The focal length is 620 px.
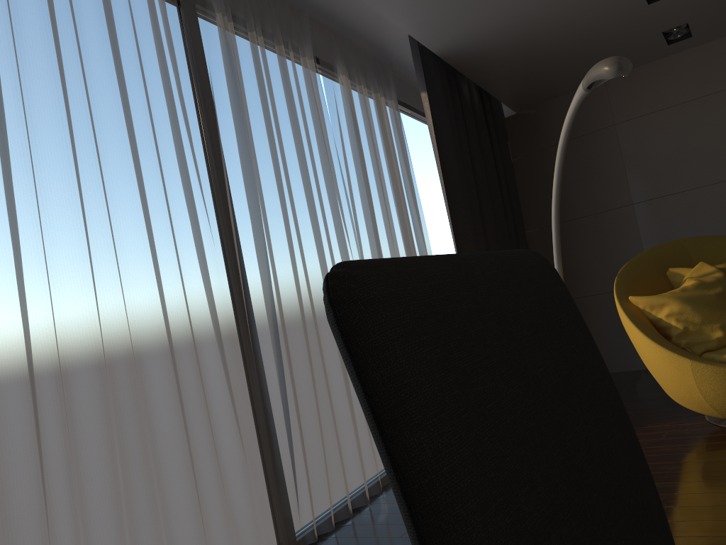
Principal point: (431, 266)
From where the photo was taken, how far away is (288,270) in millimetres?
2922

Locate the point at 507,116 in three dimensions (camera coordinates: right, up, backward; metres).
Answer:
(0.75, 1.47, -6.15)

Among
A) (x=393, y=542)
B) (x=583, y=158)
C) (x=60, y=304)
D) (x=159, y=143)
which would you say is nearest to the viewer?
(x=60, y=304)

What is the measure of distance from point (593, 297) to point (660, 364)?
2.54 metres

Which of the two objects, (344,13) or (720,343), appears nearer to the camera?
(720,343)

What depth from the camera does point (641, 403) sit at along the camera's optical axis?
13.4ft

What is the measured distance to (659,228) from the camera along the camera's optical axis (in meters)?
5.18

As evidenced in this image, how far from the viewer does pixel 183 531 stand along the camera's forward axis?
2096 millimetres

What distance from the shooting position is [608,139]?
17.5ft

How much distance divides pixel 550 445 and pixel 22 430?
5.69ft

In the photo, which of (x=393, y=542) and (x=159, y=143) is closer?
(x=159, y=143)

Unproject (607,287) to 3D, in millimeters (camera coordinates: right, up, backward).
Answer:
(1538, -188, -5461)

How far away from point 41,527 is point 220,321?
978 mm

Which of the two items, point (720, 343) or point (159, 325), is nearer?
point (159, 325)

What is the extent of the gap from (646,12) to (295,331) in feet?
10.1

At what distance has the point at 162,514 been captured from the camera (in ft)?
6.80

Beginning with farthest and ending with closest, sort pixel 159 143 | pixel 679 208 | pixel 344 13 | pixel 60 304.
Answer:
pixel 679 208 > pixel 344 13 > pixel 159 143 > pixel 60 304

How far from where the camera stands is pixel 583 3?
3.76 metres

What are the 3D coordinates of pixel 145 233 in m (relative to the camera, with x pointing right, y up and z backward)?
(-0.99, 0.12, -2.16)

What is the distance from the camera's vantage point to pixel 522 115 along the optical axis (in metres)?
5.83

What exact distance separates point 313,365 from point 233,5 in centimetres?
178

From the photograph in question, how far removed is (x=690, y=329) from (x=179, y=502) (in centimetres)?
244

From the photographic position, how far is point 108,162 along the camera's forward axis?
85.3 inches
